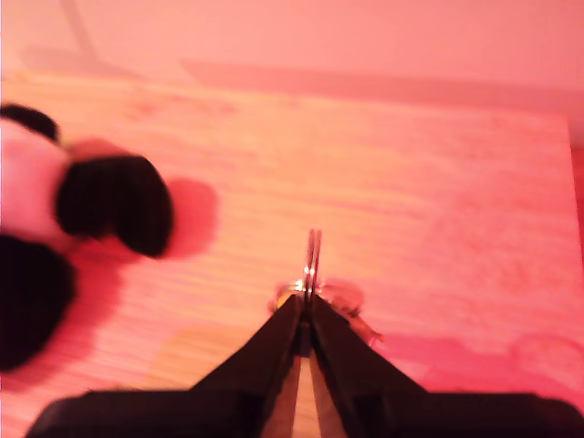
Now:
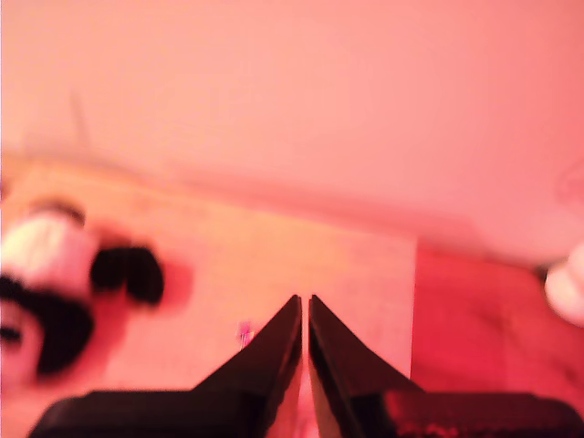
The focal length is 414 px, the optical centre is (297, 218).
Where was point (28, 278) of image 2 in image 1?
out of view
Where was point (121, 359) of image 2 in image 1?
[115, 327]
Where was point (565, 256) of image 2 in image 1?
out of view
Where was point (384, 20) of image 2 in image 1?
out of view
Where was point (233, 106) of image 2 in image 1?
out of view
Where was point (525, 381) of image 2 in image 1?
out of view
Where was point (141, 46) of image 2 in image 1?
out of view
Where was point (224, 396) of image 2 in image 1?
on the gripper
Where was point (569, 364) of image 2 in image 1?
out of view
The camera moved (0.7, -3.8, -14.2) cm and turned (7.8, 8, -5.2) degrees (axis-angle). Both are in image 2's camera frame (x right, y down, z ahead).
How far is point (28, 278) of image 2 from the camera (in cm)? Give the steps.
In image 1: out of view, so can't triangulate
Estimated depth ≈ 33.3 cm
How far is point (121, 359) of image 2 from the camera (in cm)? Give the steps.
In image 1: (115, 327)
Lens distortion: small
With the camera's turn undone = (115, 327) rotated by (-7.8, -8, 5.2) degrees = (17, 379)
Disparity in x = 17 - 121 = -104 px
Pixels from centre = 17 - 297 = -280 px
Depth = (focal length × move right - pixels from centre × move ahead) / disparity = (414 × 0.7 - (-280) × (-14.2)) / (-104) = (289.8 - 3976) / (-104) = -3686.2 / (-104) = 35.4 cm
